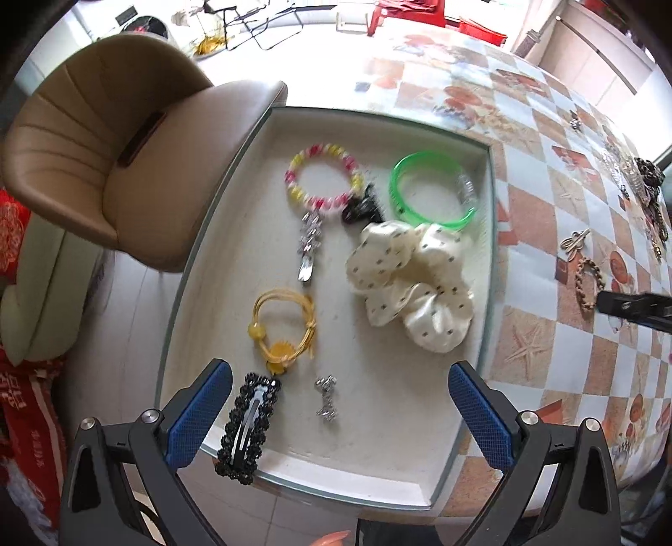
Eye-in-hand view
**Which is nearer to us in this shot, the spot at pixel (133, 388) or the spot at pixel (385, 325)?**
The spot at pixel (385, 325).

**Give me the range from the camera to the spot at pixel (387, 180).**
0.204m.

**Check: the spot at pixel (339, 431) nearer than 0.09m to camera? Write 1 for yes and 0 for no.**
0

**Which is at less depth: the spot at pixel (237, 347) or the spot at pixel (456, 392)?**
The spot at pixel (456, 392).

